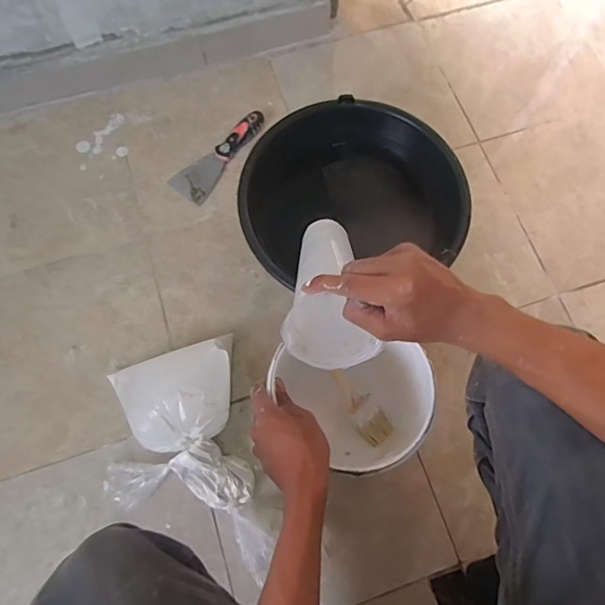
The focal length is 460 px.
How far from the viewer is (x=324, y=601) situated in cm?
58.4

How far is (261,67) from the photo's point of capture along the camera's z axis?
2.732ft

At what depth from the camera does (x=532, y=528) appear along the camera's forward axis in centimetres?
37.0

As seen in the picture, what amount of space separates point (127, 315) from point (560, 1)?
38.67 inches

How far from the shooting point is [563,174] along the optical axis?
0.766 meters

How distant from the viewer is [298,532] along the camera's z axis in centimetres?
38.2

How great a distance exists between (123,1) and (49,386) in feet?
1.948

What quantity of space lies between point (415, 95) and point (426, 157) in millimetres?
306

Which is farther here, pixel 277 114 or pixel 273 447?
pixel 277 114

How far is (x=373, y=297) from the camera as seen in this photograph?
34.6 centimetres

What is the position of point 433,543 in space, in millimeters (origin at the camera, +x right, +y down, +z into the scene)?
(175, 323, 610)

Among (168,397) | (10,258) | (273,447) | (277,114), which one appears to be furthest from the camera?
(277,114)

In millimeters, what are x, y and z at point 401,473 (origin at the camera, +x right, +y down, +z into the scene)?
(138, 238, 636)

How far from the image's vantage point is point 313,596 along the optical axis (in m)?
0.354

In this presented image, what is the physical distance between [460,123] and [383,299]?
1.926 feet

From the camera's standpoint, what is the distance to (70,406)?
0.650 m

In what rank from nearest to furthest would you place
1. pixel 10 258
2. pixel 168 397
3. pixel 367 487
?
pixel 168 397 → pixel 367 487 → pixel 10 258

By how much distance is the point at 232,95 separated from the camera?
2.687ft

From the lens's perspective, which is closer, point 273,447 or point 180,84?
point 273,447

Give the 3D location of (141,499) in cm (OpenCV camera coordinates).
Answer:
(-21.0, 25.7, 59.9)

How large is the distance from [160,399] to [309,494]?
242mm

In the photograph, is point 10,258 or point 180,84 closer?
point 10,258

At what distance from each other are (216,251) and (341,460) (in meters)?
0.370
